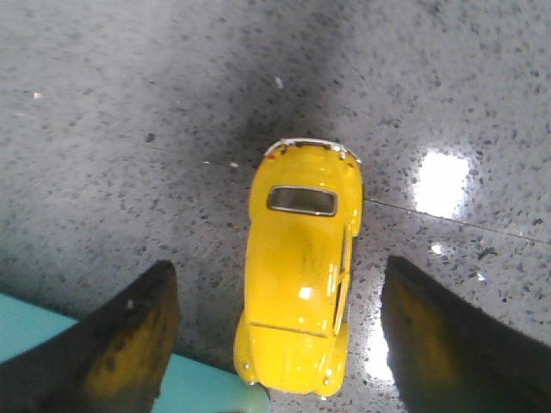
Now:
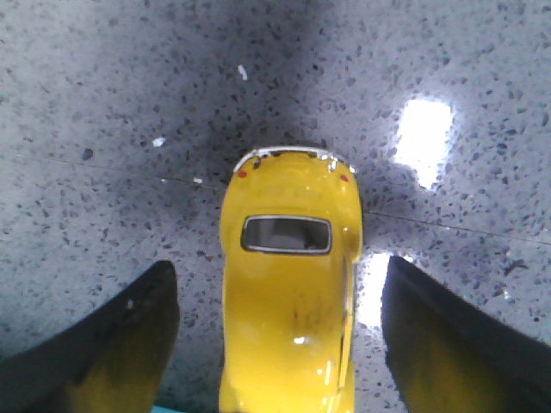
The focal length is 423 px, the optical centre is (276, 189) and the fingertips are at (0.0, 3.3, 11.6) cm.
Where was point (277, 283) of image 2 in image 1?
[292, 235]
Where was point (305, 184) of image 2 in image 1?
[320, 166]
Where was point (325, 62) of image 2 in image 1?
[343, 78]
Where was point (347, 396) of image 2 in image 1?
[339, 350]
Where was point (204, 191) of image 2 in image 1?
[238, 173]
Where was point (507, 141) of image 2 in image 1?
[483, 149]
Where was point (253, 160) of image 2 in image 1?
[281, 148]
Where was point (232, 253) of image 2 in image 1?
[258, 214]
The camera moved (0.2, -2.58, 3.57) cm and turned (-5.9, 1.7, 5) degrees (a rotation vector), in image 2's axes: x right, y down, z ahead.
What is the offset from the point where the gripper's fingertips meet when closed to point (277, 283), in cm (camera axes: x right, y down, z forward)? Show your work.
Match in image 1: (292, 235)
Lens distortion: small
With the camera's turn undone = (292, 235) rotated by (5.9, -1.7, -5) degrees = (281, 190)
Parallax in y = 190 - 283 = -93 px
Pixels from centre = 190 - 189 = 1 px
Depth = (focal length * move down - pixels from centre * move ahead) / parallax = (423 * (-2.58) - 1 * 3.57) / (-93) = (-1091.34 - 3.57) / (-93) = -1094.91 / (-93) = 11.8 cm
Right of the camera = (x - centre x) * depth / focal length = (277 - 276) * 11.8 / 423 = 0.0 cm
Down from the camera = (y - centre y) * depth / focal length = (283 - 189) * 11.8 / 423 = 2.6 cm
Offset = (right, down, depth) - fingertips = (0.0, 2.6, 11.8) - (0.0, 3.3, 11.6) = (0.0, -0.7, 0.2) cm
Between the fingers? yes
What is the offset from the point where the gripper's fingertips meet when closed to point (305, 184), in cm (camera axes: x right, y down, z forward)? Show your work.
Match in image 1: (320, 166)
Lens distortion: small
With the camera's turn undone = (320, 166) rotated by (5.9, -1.7, -5) degrees = (304, 119)
Parallax in y = 119 - 184 = -65 px
Pixels from centre = 119 - 189 = -70 px
Depth = (focal length * move down - pixels from centre * move ahead) / parallax = (423 * (-2.58) - (-70) * 3.57) / (-65) = (-1091.34 - (-249.9)) / (-65) = -841.44 / (-65) = 12.9 cm
Right of the camera = (x - centre x) * depth / focal length = (305 - 276) * 12.9 / 423 = 0.9 cm
Down from the camera = (y - centre y) * depth / focal length = (184 - 189) * 12.9 / 423 = -0.2 cm
Offset = (right, down, depth) - fingertips = (0.9, -0.2, 12.9) - (0.0, 3.3, 11.6) = (0.9, -3.5, 1.3) cm
Between the fingers? no
